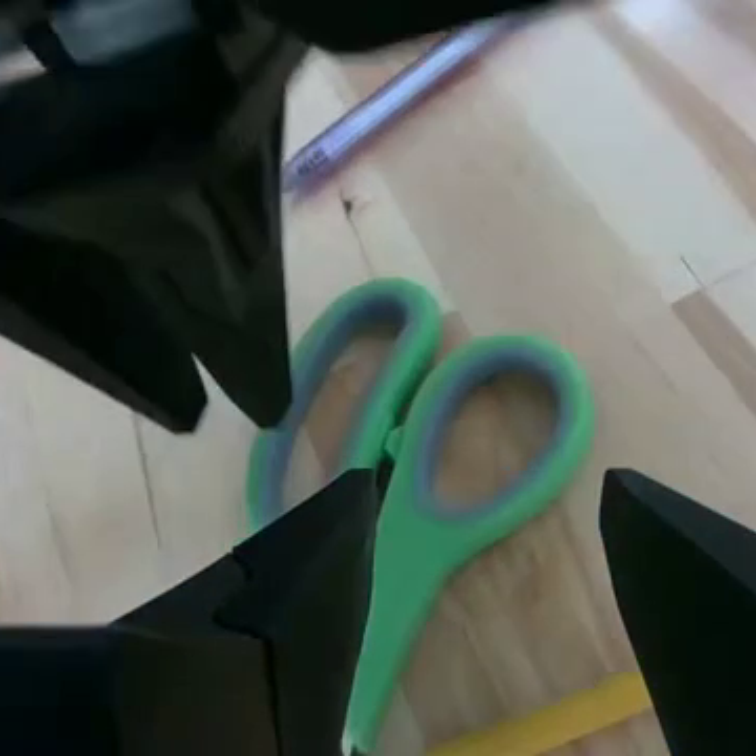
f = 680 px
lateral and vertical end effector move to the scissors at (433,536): Left 1 centimeter, down 2 centimeters
